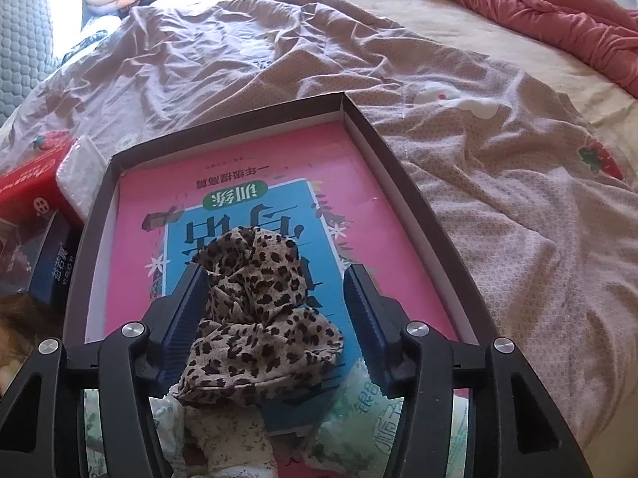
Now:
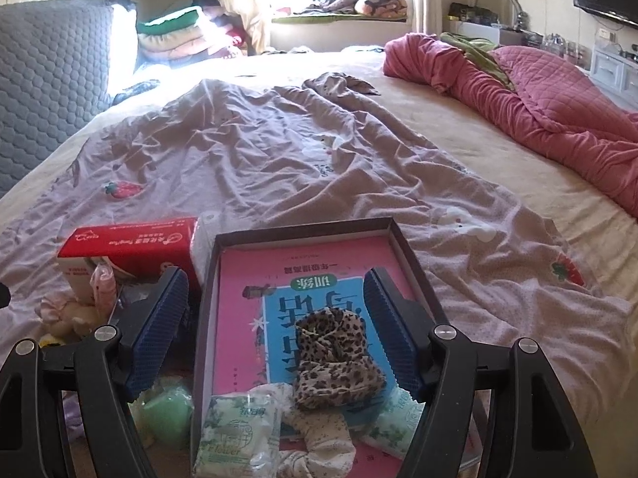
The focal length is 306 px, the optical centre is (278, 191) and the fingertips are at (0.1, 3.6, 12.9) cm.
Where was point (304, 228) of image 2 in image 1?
[219, 124]
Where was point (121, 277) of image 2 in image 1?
[6, 230]
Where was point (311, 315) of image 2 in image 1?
[212, 243]
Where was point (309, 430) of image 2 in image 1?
[207, 443]
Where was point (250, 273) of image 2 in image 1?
[154, 196]
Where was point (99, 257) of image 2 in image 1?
out of view
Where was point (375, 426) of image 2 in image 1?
[318, 442]
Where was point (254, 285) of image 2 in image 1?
[157, 211]
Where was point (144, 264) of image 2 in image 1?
[22, 207]
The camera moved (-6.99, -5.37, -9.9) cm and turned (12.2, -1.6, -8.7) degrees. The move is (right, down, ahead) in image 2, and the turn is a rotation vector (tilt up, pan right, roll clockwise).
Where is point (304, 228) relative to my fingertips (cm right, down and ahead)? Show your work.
In image 1: (219, 124)
Lens distortion: small
Without the rotation = (219, 124) rotated by (-12.2, 1.6, 8.7) degrees = (235, 183)
Shift in x = 235 - 304 = -69 px
Pixels from centre = 235 - 278 = -43 px
Depth = (focal length * move right - pixels from centre * move ahead) / shift = (306 * (-6.99) - (-43) * (-9.9)) / (-69) = (-2138.94 - 425.7) / (-69) = -2564.64 / (-69) = 37.2 cm
Right of the camera = (x - centre x) * depth / focal length = (304 - 278) * 37.2 / 306 = 3.2 cm
Down from the camera = (y - centre y) * depth / focal length = (228 - 191) * 37.2 / 306 = 4.5 cm
From the fingertips = (right, down, depth) - fingertips = (3.2, 4.5, 37.2) - (0.1, 3.6, 12.9) = (3.1, 0.9, 24.3) cm
Between the fingers? no
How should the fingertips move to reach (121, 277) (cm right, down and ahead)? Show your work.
In image 1: (6, 230)
Lens distortion: too large to triangulate
Depth by eye ≈ 28.0 cm
Right of the camera ≈ -16.4 cm
Down from the camera ≈ 9.1 cm
From the fingertips = (right, down, depth) - fingertips = (-16.4, 9.1, 28.0) - (0.1, 3.6, 12.9) = (-16.5, 5.5, 15.1) cm
Between the fingers? no
